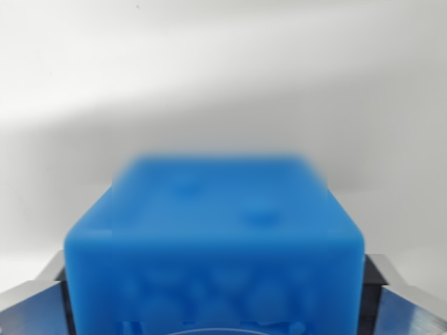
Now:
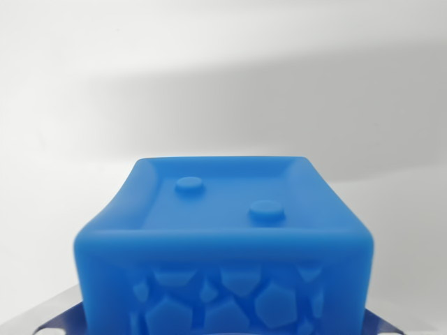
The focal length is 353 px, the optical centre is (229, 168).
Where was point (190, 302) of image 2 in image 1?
moved
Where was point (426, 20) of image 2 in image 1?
out of view
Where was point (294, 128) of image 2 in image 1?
out of view
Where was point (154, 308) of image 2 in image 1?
moved
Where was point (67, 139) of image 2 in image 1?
[66, 203]
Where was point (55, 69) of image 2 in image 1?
[34, 86]
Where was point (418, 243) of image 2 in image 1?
out of view
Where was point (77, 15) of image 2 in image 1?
out of view
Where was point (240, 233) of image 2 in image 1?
moved
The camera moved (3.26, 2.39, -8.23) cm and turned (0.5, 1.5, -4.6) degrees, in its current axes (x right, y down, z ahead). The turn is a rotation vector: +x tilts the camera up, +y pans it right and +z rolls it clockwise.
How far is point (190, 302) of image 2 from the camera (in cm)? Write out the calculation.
Same point in image 1: it moved, so can't triangulate
Depth ≈ 7.1 cm
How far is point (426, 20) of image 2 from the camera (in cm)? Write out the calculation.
Same point in image 1: out of view, so can't triangulate
Depth ≈ 17.7 cm
